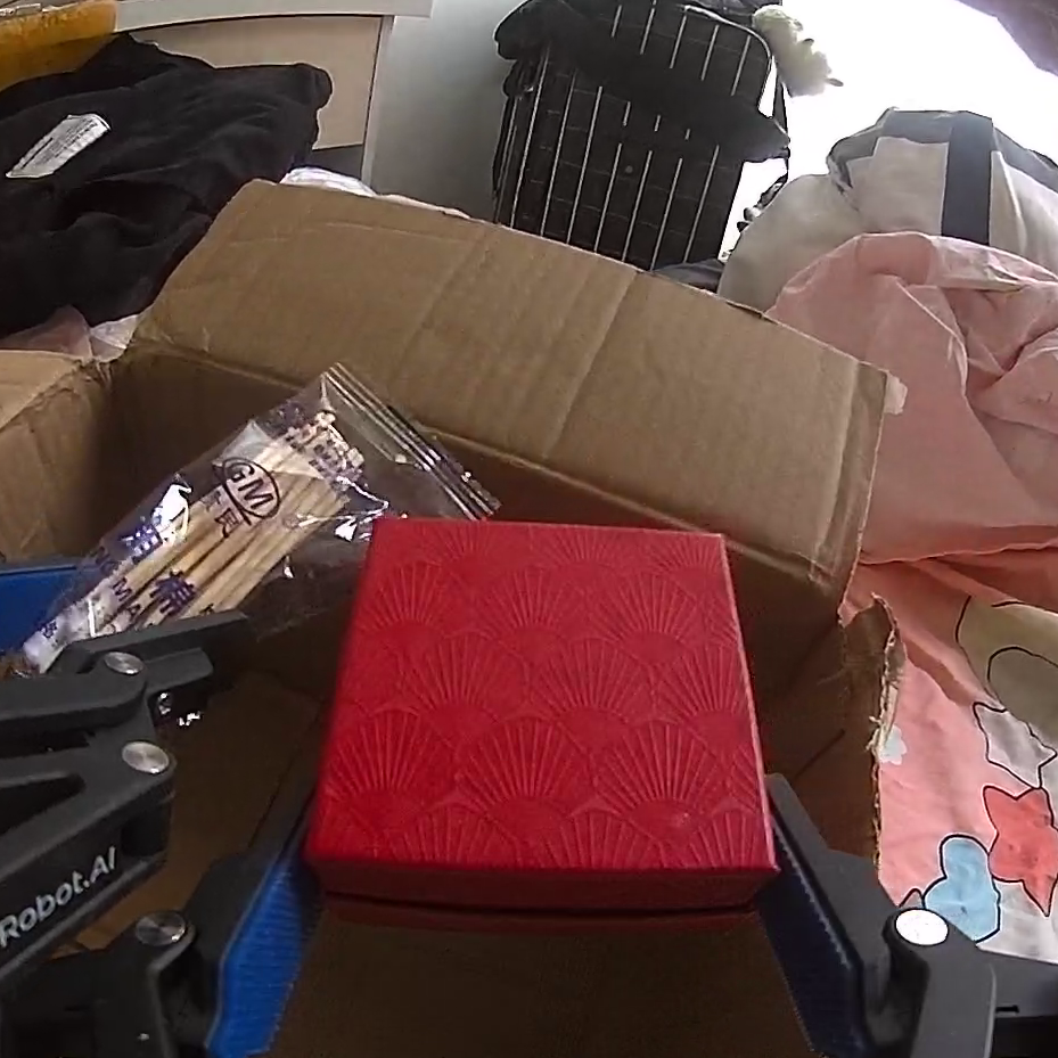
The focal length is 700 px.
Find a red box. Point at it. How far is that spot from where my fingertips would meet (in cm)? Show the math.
Where the fingertips would meet: at (543, 803), depth ≈ 12.9 cm
Red box: at (546, 728), depth ≈ 10.2 cm
Ahead = object depth − fingertip depth = 10.2 − 12.9 = -2.7 cm
Right of the fingertips ≈ 0.0 cm
Down from the fingertips ≈ -1.9 cm
Straight-line distance = √(ahead² + right² + down²) = √((-2.7)² + 0.0² + (-1.9)²) = 3.3 cm
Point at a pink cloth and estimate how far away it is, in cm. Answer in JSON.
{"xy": [1046, 425], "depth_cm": 35.9}
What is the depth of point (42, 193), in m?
0.24
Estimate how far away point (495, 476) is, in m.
0.18
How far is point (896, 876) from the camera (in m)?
0.29
